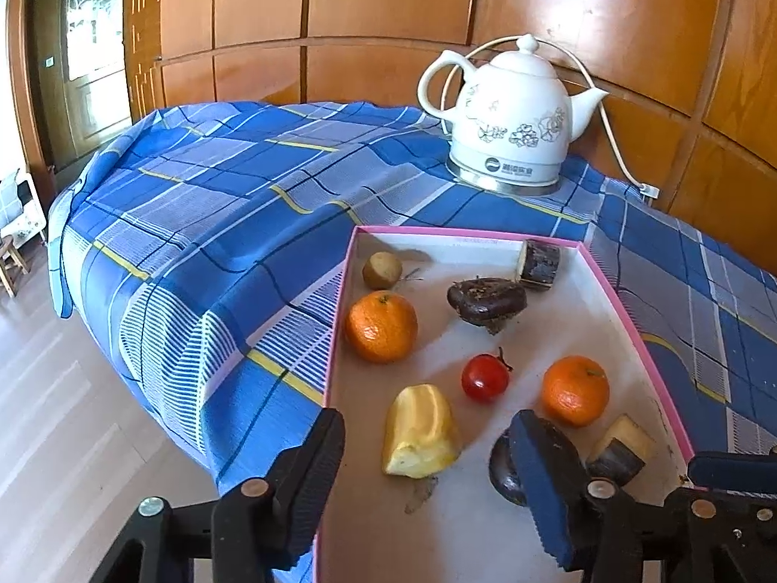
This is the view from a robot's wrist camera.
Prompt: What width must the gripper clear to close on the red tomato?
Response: I'd say 2.9 cm.

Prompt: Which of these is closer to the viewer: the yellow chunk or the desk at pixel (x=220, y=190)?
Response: The yellow chunk is in front.

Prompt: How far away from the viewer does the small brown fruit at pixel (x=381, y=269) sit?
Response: 24.7 cm.

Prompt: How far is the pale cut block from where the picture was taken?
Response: I'd estimate 15.4 cm.

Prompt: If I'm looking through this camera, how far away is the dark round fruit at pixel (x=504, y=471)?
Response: It's roughly 14.9 cm from the lens.

